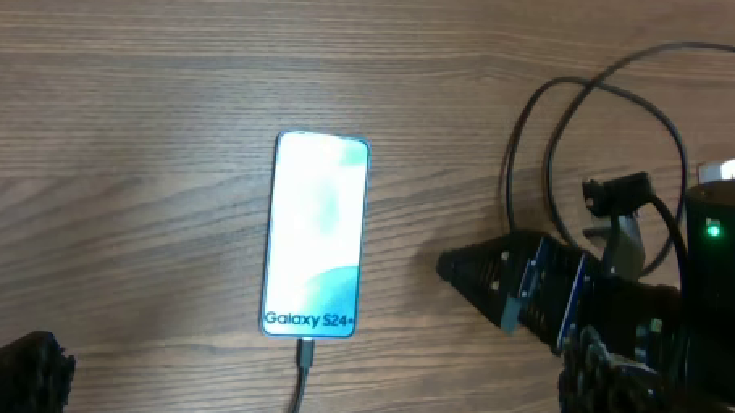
the phone @ <322, 166> span (m): 0.157
breadth of the phone @ <322, 166> (m): 0.075
